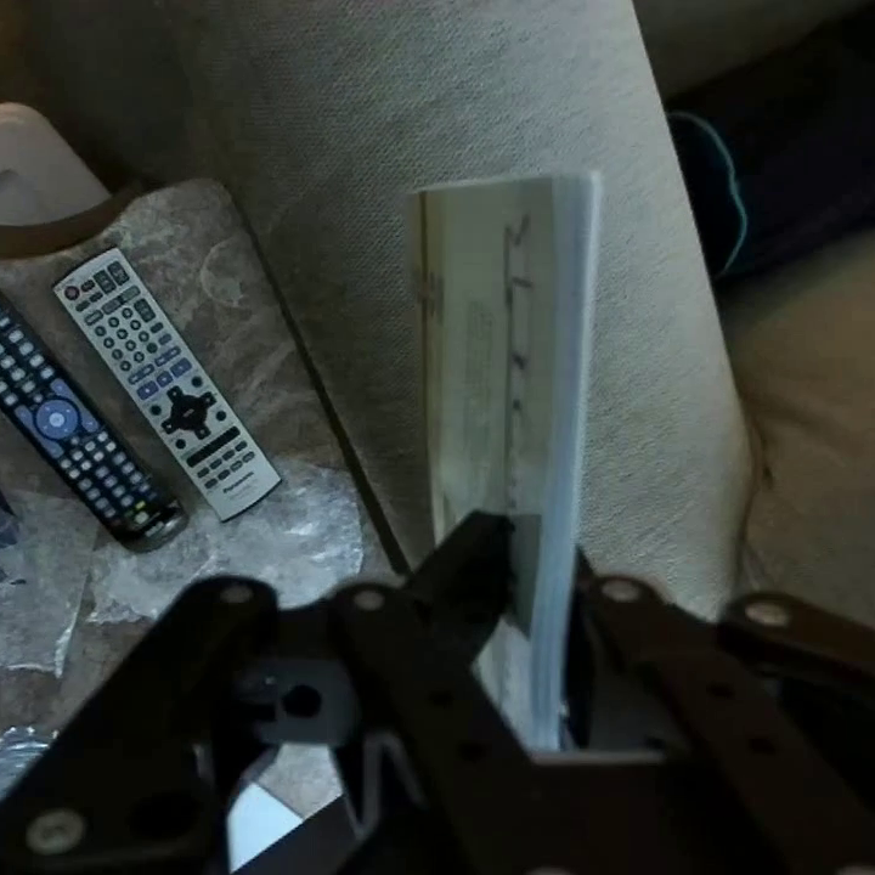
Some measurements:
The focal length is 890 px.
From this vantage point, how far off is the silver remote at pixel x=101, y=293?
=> approx. 567 mm
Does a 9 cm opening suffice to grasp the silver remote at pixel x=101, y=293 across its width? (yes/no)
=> yes
